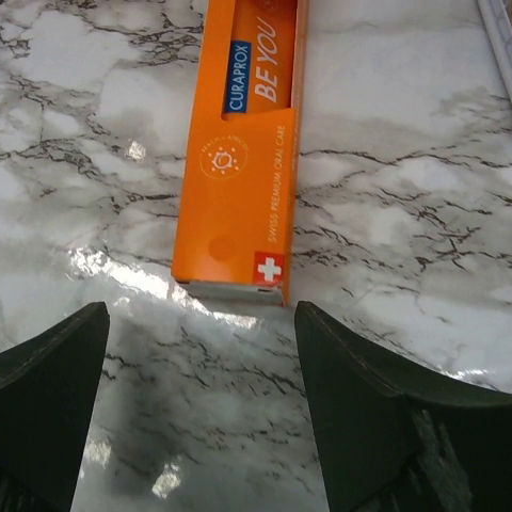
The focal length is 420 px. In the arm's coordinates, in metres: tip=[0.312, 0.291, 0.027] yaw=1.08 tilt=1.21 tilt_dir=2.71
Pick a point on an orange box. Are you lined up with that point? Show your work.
Orange box: pixel (236, 224)
Where the gripper would land if lowered vertically: (204, 318)
Offset right in the picture ≈ 0.017 m
Offset up in the picture ≈ 0.023 m
Picture right, in the arm's axes = (cos(yaw), sin(yaw)) = (cos(1.08), sin(1.08)) = (0.471, 0.882)
Picture up, in the arm's axes = (-sin(yaw), cos(yaw)) = (-0.882, 0.471)
Move = offset right × picture right + offset up × picture up = 0.017 × (0.471, 0.882) + 0.023 × (-0.882, 0.471) = (-0.012, 0.026) m
New position = tip + move = (0.312, 0.291) + (-0.012, 0.026) = (0.300, 0.317) m
Length of the move = √((-0.012)² + 0.026²) = 0.029 m
Lined up (within 0.02 m)? 0.029 ≥ 0.02, so no
